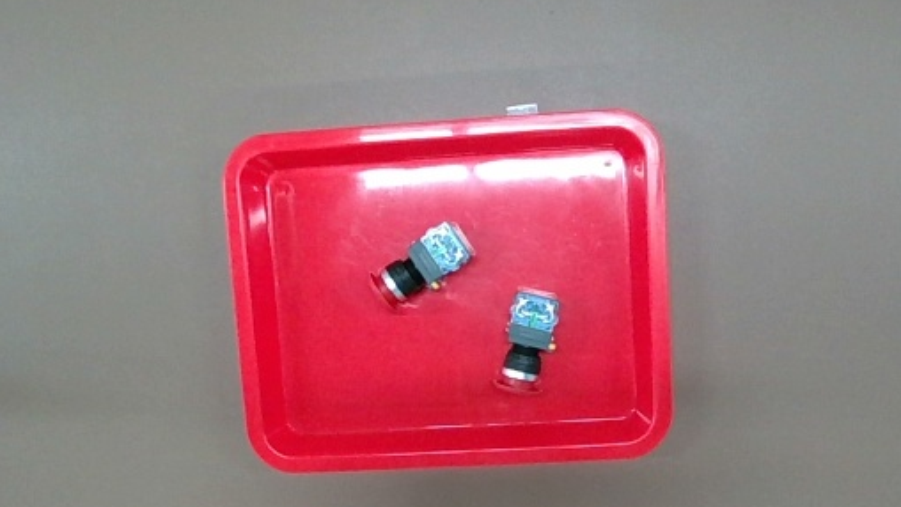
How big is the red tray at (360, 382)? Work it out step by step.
Actual size ≈ 33.0 cm
Edges: (235, 303), (668, 282)
Apparent size = sqrt((668 - 235)^2 + (303 - 282)^2) = 434 px
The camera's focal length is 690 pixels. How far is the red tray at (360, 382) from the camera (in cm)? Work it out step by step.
Distance from the camera = focal length * actual size / apparent size = 690 * 33.0 / 434 = 52.5 cm
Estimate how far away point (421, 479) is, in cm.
57.1
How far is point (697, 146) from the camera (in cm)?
53.0
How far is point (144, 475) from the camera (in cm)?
58.3
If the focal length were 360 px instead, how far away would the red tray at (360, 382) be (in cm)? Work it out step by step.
Distance from the camera = focal length * actual size / apparent size = 360 * 33.0 / 434 = 27.4 cm
